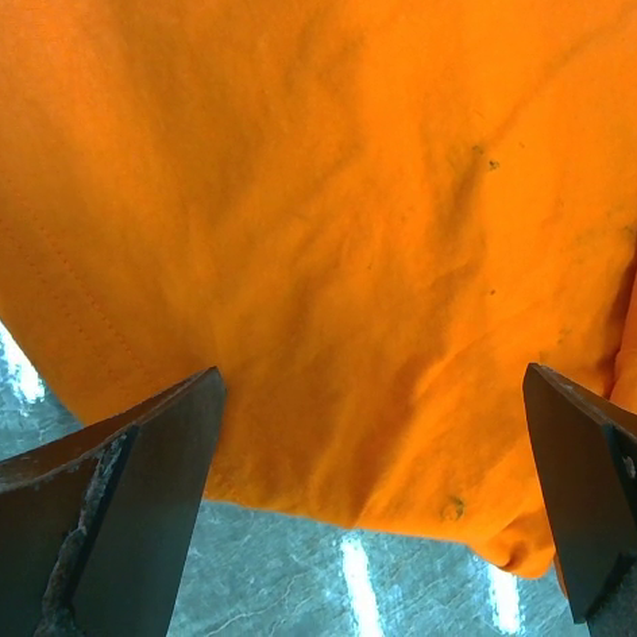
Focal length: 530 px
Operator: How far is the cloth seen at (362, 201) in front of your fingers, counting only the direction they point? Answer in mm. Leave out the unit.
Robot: 54
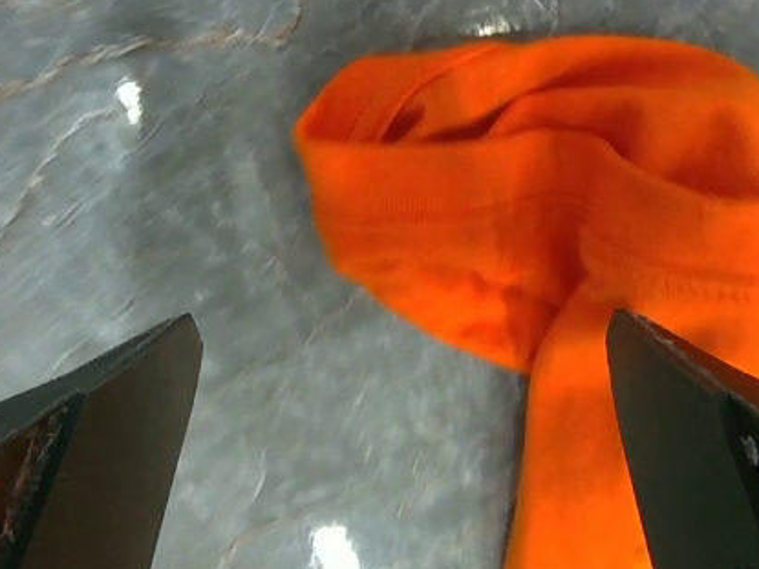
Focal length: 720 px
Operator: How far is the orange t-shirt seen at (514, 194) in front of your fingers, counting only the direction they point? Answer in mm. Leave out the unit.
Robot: 34
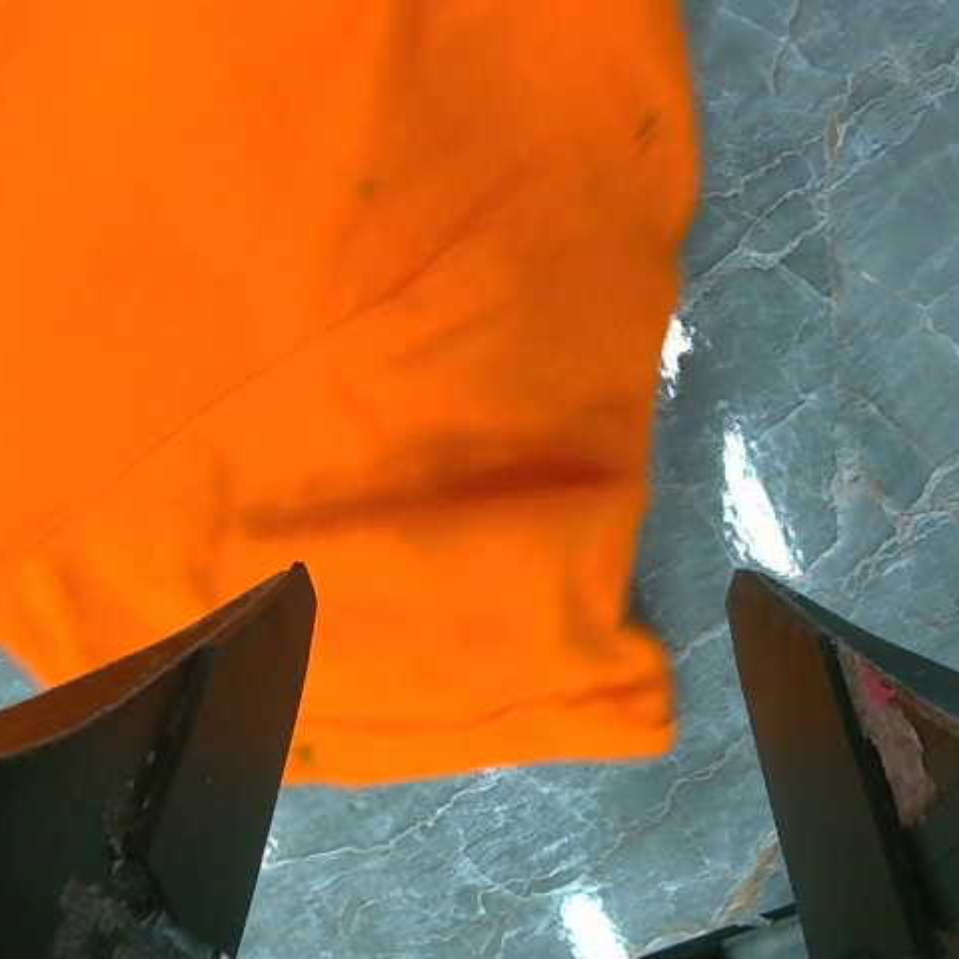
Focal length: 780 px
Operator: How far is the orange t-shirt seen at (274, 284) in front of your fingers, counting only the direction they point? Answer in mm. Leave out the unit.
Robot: 81
